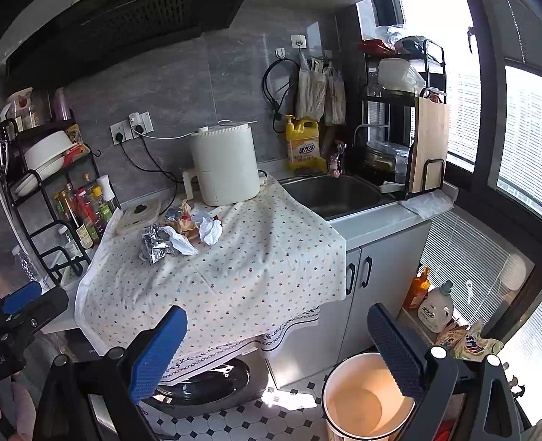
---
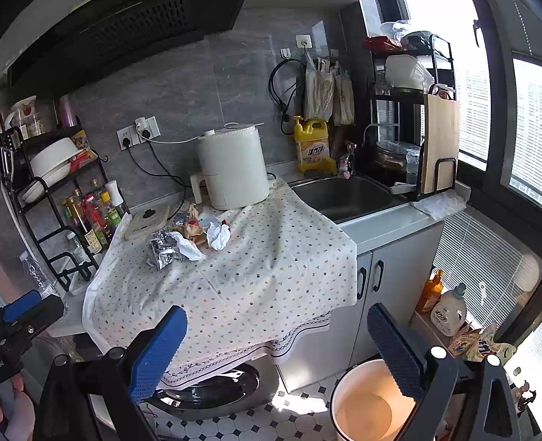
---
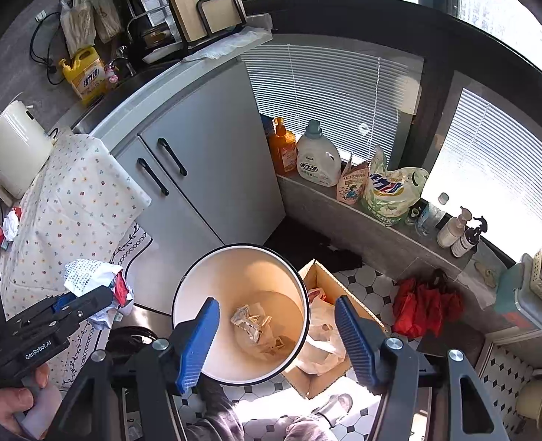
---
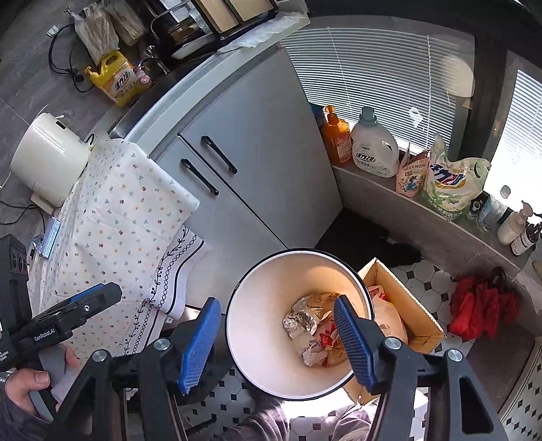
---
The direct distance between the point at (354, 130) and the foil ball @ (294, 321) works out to fifty-nine centimetres.
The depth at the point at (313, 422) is sixty-nine centimetres.
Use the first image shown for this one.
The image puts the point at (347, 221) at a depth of sixty centimetres.
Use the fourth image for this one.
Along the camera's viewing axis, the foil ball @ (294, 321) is fifty centimetres out.
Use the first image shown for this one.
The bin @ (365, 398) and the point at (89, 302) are eighty-seven centimetres apart.
